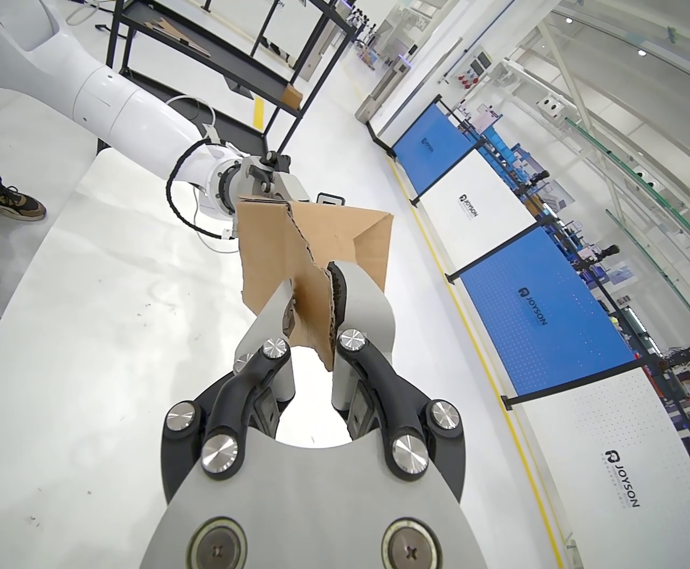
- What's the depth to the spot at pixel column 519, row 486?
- around 1.75 m
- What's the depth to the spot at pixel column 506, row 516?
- around 1.53 m
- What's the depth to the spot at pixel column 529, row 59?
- around 4.08 m
